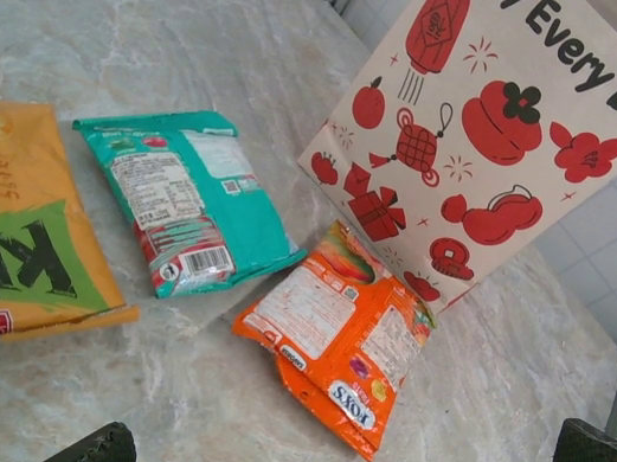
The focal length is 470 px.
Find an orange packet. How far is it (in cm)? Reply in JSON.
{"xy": [344, 328], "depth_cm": 34.9}
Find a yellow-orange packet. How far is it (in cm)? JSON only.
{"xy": [36, 275], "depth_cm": 25.6}
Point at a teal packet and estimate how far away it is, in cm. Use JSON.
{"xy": [206, 224], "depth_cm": 32.7}
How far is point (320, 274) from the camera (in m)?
0.371
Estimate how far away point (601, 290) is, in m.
0.711
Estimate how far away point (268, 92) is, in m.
0.506
